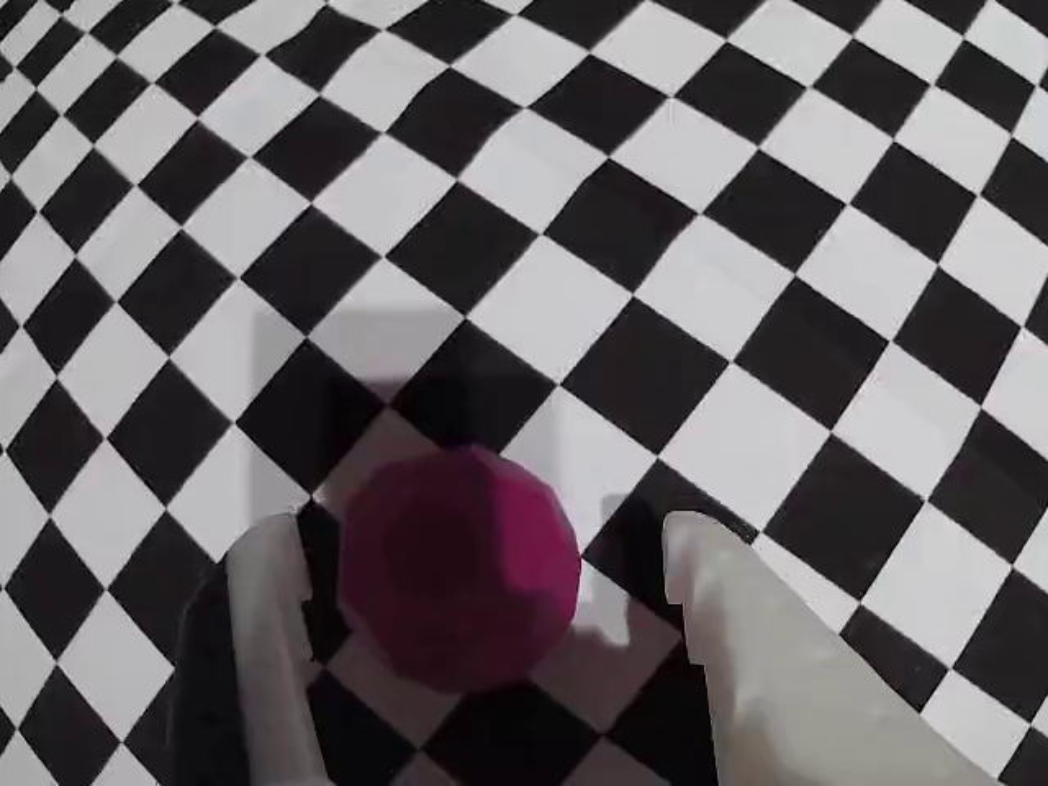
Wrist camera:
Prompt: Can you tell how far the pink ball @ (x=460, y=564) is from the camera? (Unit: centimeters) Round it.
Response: 11 cm or so.

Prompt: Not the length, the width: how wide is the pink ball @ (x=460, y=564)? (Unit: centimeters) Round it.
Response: About 3 cm.

